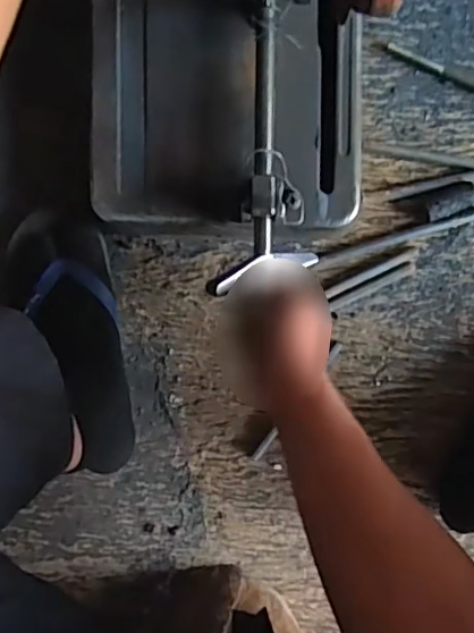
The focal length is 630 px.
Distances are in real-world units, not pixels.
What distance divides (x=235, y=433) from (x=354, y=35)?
41.0 centimetres

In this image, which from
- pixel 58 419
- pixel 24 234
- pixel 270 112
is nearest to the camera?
pixel 58 419

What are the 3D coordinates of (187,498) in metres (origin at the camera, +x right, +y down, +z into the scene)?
(-0.051, 0.194, 0.672)

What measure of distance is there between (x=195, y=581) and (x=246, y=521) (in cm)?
8.0

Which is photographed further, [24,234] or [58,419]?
[24,234]

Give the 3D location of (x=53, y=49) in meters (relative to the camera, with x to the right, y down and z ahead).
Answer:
(-0.165, -0.244, 0.606)

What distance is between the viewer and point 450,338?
655 millimetres

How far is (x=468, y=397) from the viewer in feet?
2.136

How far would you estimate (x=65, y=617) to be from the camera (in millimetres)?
382

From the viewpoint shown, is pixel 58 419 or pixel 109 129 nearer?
pixel 58 419

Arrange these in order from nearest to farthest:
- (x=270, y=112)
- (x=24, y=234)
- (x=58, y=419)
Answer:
(x=58, y=419)
(x=270, y=112)
(x=24, y=234)

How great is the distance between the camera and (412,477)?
25.83 inches

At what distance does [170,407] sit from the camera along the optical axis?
0.672m

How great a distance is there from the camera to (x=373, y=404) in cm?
66.3

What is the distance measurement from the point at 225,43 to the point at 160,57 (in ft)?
0.202

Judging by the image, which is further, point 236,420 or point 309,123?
point 236,420

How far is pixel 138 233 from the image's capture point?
640mm

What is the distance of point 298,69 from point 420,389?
344 mm

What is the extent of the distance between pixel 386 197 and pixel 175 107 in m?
0.230

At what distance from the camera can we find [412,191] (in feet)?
2.126

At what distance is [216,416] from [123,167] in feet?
0.877

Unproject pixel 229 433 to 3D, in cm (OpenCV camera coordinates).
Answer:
(-0.7, 12.6, 67.1)

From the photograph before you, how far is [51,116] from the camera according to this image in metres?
0.623
